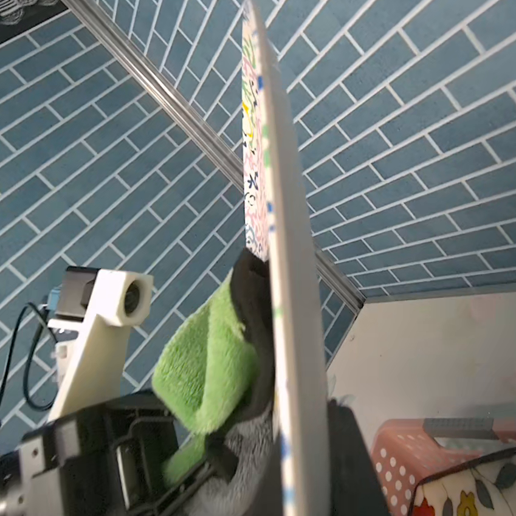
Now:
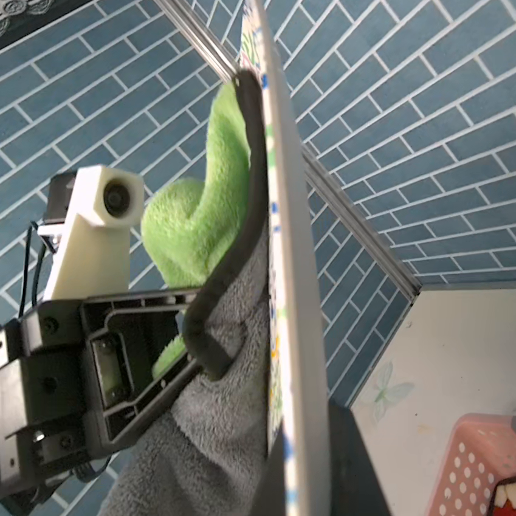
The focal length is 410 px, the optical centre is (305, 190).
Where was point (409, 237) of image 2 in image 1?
[350, 253]
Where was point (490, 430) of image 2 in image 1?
[408, 433]
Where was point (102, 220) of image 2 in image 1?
moved
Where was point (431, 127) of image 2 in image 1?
[356, 149]
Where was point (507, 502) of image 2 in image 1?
[423, 501]
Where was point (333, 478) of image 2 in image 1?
on the gripper
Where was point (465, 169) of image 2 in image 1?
[389, 187]
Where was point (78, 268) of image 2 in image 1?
moved
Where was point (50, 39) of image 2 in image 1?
out of view
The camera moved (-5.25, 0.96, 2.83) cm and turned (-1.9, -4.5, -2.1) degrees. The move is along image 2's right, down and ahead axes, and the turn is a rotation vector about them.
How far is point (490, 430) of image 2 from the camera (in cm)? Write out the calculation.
Same point in image 1: (408, 433)
Lens distortion: small, but non-square pixels can throw off triangulation
Depth by eye ≈ 41.9 cm
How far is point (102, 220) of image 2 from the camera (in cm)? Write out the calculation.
Same point in image 1: it moved, so can't triangulate
Depth by eye ≈ 21.1 cm
